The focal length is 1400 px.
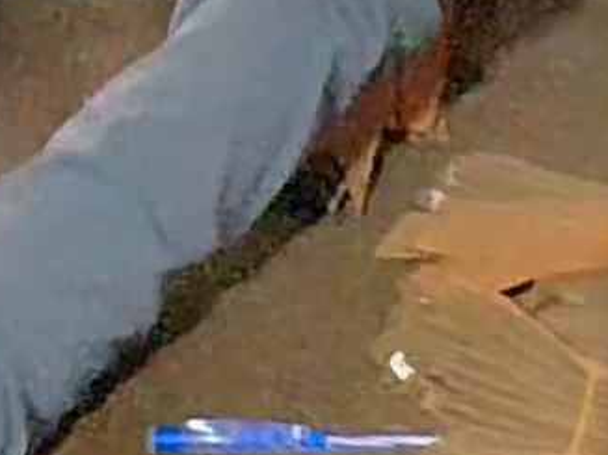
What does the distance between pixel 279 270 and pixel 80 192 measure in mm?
103

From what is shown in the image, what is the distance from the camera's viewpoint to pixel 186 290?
485 mm

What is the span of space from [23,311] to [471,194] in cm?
15.4

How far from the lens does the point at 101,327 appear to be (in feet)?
1.358

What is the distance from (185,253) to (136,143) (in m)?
0.036

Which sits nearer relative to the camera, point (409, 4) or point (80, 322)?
point (80, 322)

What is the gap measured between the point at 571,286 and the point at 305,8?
0.119m

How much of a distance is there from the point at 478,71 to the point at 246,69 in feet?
0.566

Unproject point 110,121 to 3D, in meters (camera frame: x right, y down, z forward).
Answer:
(-0.058, -0.032, 0.423)

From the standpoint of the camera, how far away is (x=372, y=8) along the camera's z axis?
44.4 cm

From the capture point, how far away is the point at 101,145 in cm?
41.9

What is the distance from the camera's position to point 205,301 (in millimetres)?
485

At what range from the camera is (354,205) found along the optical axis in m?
0.510

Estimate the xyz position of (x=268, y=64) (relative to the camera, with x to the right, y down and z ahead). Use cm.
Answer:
(-1.1, -5.0, 42.8)

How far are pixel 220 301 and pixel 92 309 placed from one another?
0.263 feet

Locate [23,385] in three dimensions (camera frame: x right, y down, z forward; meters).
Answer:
(-0.081, 0.046, 0.405)

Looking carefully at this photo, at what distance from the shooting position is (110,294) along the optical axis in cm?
41.4

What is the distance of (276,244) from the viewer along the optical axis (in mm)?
501

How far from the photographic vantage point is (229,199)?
0.431 m
